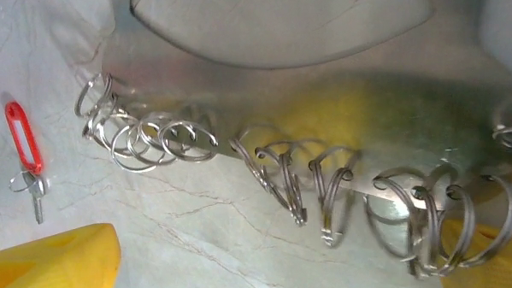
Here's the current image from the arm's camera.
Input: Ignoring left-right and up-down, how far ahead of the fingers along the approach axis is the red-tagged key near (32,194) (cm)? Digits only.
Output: 12.2
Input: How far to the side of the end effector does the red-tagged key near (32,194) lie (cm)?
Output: 17.4 left
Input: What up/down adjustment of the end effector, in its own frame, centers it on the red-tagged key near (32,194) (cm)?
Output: 8.7 down
